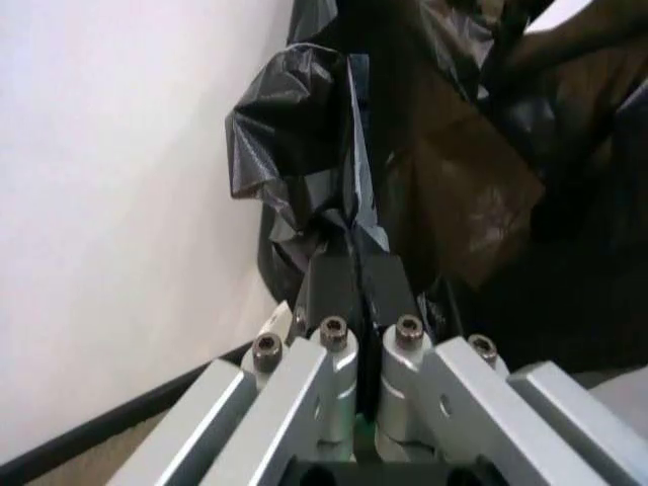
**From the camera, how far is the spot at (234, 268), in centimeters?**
52.4 cm

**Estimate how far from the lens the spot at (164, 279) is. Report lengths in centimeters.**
46.8 cm

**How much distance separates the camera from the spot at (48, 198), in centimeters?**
34.4 cm

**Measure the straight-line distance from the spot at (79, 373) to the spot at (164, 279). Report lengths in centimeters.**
16.2 cm

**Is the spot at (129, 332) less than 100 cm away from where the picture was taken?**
yes

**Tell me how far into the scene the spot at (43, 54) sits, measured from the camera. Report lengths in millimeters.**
288 mm

